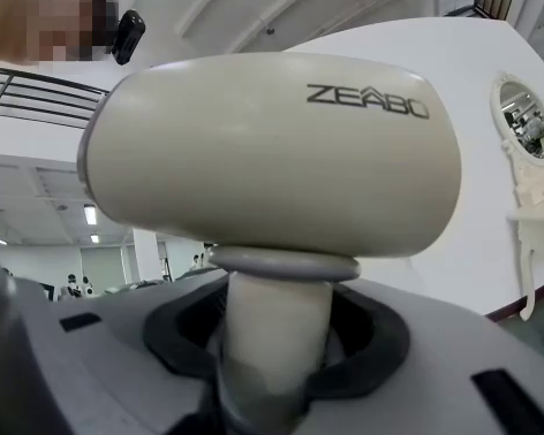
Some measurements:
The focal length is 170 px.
what is distance between the surface at (211, 35) and the surface at (379, 236)
In mm, please.

Best guess: 5895 mm.

I'd like the distance from the camera to the surface at (379, 236). In mm, please.

59 mm, roughly.

Tell me if the surface at (211, 35) is farther away than the surface at (323, 275).

yep

Camera-wise, the surface at (314, 285) or the surface at (359, 55), which is closer?

The surface at (314, 285) is closer to the camera.

